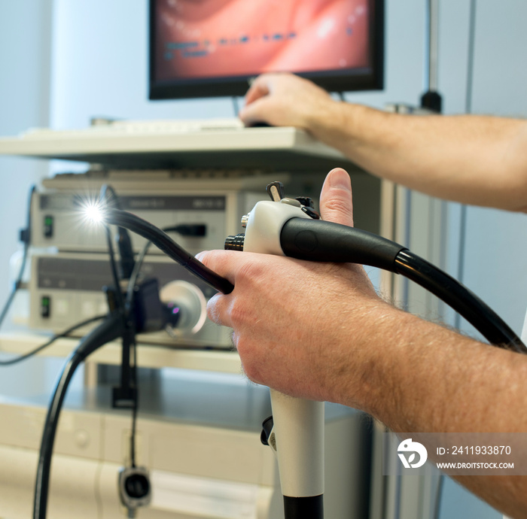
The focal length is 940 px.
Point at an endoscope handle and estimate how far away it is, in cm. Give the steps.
Location: (287, 409)
Endpoints: (262, 201), (307, 517)
Size in pixels = √((307 - 262)² + (517 - 201)²) = 319 px
Physical size ≈ 23.1 cm
Distance = focal length × physical size / size in pixels = 940 × 23.1 / 319 = 68.1 cm
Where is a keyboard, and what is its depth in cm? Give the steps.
Location: (138, 128)
Endpoints: (20, 135), (242, 124)
Size in pixels = √((242 - 20)² + (135 - 124)²) = 222 px
Physical size ≈ 30.5 cm
Distance = focal length × physical size / size in pixels = 940 × 30.5 / 222 = 129.1 cm
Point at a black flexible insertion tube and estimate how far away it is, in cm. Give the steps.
Location: (167, 247)
Endpoints: (107, 208), (232, 289)
Size in pixels = √((232 - 107)² + (289 - 208)²) = 149 px
Physical size ≈ 10.0 cm
Distance = focal length × physical size / size in pixels = 940 × 10.0 / 149 = 63.1 cm
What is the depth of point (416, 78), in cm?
177.3
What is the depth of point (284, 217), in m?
0.650
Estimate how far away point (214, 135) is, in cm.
116.8
